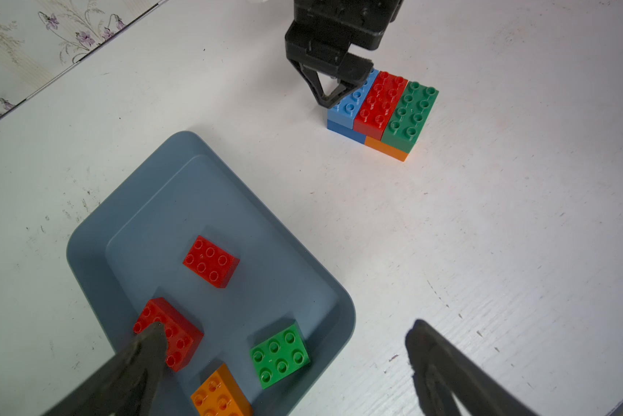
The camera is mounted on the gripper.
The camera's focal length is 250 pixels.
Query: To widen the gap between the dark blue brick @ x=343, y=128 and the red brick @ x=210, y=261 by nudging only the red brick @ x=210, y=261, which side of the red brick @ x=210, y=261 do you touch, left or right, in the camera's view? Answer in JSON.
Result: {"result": "right"}
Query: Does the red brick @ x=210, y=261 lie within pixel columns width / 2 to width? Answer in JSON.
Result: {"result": "no"}
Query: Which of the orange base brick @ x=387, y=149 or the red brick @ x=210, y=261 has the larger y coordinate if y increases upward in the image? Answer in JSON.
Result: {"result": "the orange base brick"}
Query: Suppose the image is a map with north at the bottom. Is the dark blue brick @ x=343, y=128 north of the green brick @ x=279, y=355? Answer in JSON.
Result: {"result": "no"}
